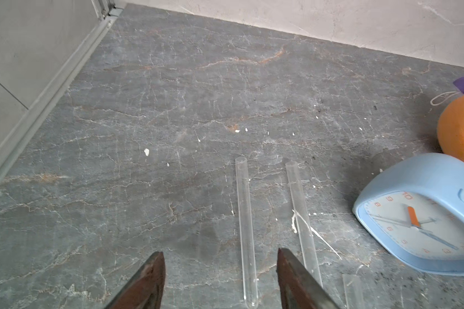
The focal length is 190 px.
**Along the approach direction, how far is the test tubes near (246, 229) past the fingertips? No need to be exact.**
About 0.09 m, forward only.

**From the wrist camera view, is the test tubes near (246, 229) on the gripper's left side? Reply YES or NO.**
NO

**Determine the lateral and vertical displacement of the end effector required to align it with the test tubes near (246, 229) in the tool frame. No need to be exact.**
Go 0.03 m right and 0.08 m down.

